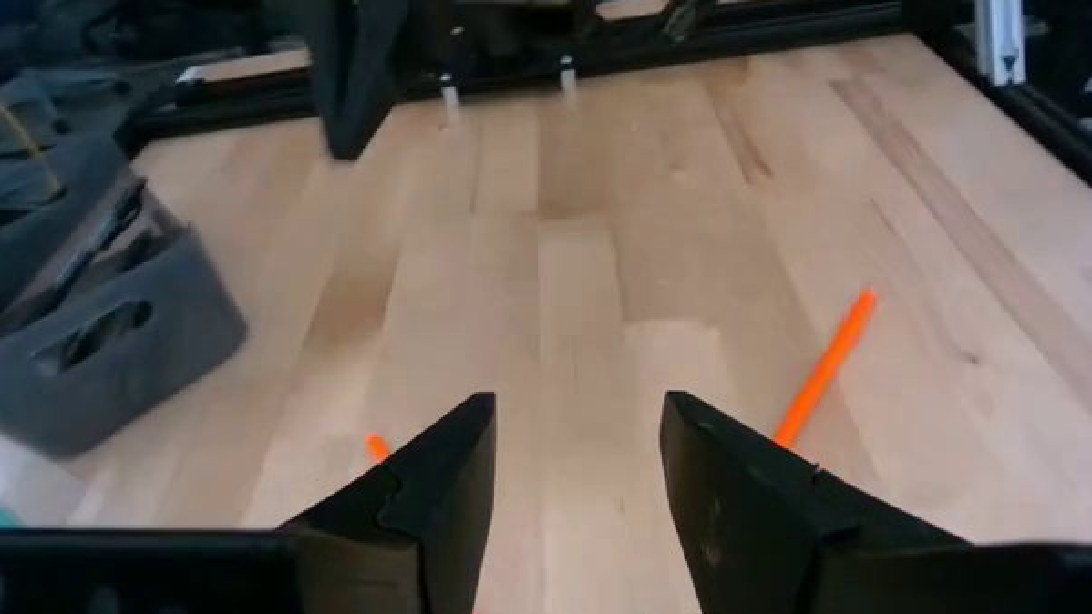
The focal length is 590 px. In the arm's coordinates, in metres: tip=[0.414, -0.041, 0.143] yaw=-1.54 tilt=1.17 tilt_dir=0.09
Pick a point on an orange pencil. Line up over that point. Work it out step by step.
Orange pencil: pixel (857, 319)
Spot straight below the gripper: below the picture
Error right in the picture ≈ 0.140 m
Error up in the picture ≈ 0.152 m
Picture right, in the arm's axes = (cos(yaw), sin(yaw)) = (cos(-1.54), sin(-1.54)) = (0.031, -1.000)
Picture up, in the arm's axes = (-sin(yaw), cos(yaw)) = (1.000, 0.031)
Move = error right × picture right + error up × picture up = 0.140 × (0.031, -1.000) + 0.152 × (1.000, 0.031) = (0.156, -0.135) m
Target = tip + move = (0.414, -0.041) + (0.156, -0.135) = (0.570, -0.176) m
Distance to move = √(0.156² + (-0.135)²) = 0.206 m
Lined up already (within 0.02 m)? 0.206 ≥ 0.02, so no
